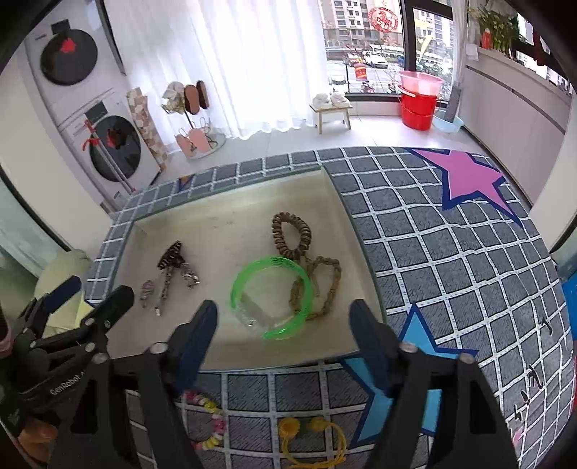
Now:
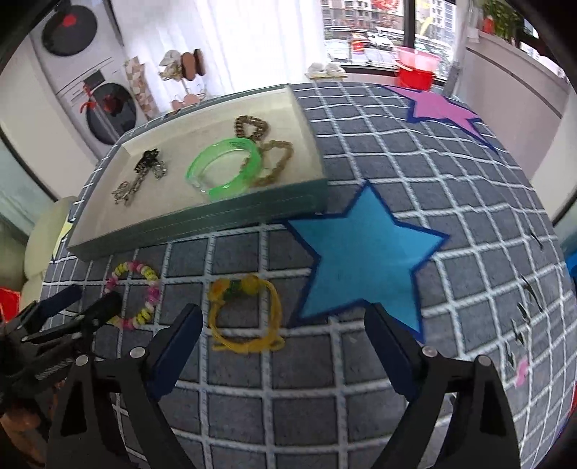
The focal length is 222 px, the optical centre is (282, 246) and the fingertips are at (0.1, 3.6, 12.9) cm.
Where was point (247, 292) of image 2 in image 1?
[315, 429]
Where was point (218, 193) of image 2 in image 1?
[274, 336]
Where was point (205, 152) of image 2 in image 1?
[246, 271]
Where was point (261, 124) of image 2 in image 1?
[304, 230]
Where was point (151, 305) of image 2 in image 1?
[219, 434]
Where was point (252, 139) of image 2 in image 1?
[298, 255]
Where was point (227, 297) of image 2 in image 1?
[297, 433]
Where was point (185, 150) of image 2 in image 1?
[216, 249]
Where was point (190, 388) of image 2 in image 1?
out of view
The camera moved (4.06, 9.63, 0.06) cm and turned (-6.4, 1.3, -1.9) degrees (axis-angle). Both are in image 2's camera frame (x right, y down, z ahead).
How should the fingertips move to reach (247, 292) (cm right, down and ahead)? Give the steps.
In image 1: (315, 429)
Lens distortion: too large to triangulate
Depth by eye ~ 14.2 cm
Right of the camera ~ -2.3 cm
Down from the camera ~ 3.1 cm
From the fingertips = (right, down, depth) - fingertips = (-2.3, 3.1, 14.2) - (0.1, 3.6, 12.9) = (-2.4, -0.5, 1.3) cm
Would the fingertips close on that exact spot? maybe
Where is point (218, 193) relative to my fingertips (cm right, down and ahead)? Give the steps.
In image 1: (274, 336)
Lens distortion: small
Corrected for the turn = (274, 336) rotated by (6.4, -1.3, 1.9) degrees = (267, 308)
Shift in y = 308 - 193 = 115 px
Pixels from centre = 308 - 246 = 62 px
Depth = (focal length * move down - pixels from centre * move ahead) / shift = (222 * 9.63 - 62 * 0.06) / 115 = (2137.86 - 3.72) / 115 = 2134.14 / 115 = 18.6 cm
Right of the camera ~ -5.6 cm
Down from the camera ~ -4.6 cm
From the fingertips = (right, down, depth) - fingertips = (-5.6, -4.6, 18.6) - (0.1, 3.6, 12.9) = (-5.7, -8.2, 5.7) cm
Would the fingertips close on that exact spot? no
